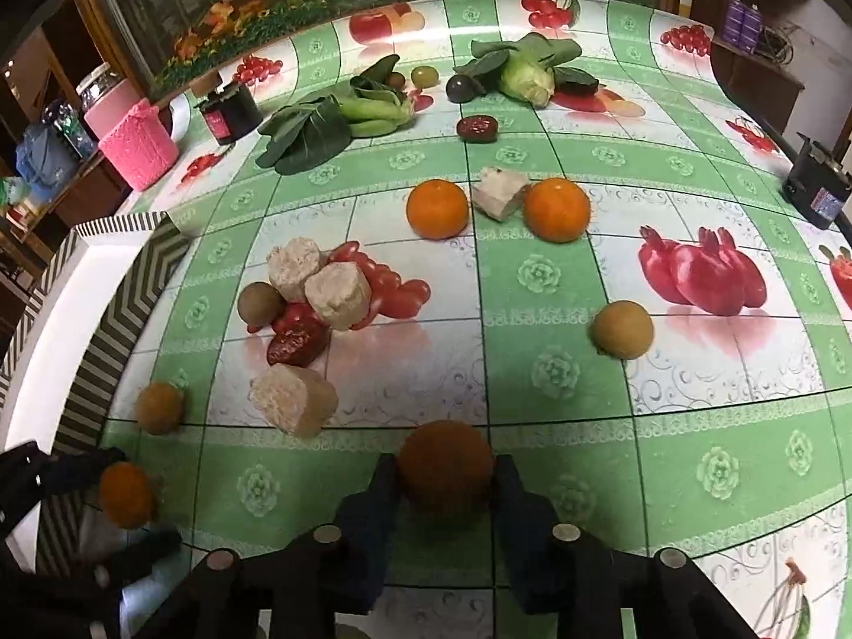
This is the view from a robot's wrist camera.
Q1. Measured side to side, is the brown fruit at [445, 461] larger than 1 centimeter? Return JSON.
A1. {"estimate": true}

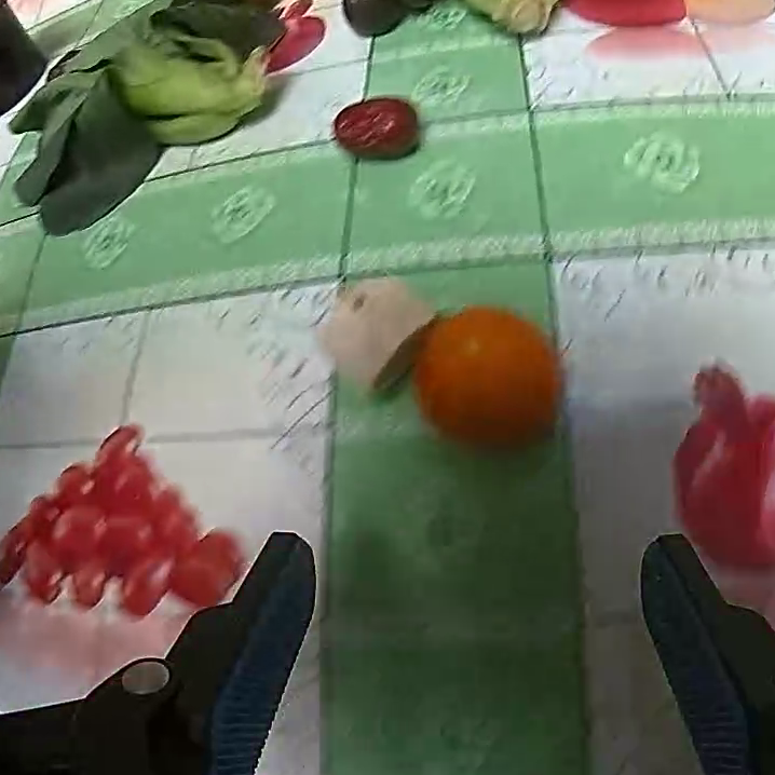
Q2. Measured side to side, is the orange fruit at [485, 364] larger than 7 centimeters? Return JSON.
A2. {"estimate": false}

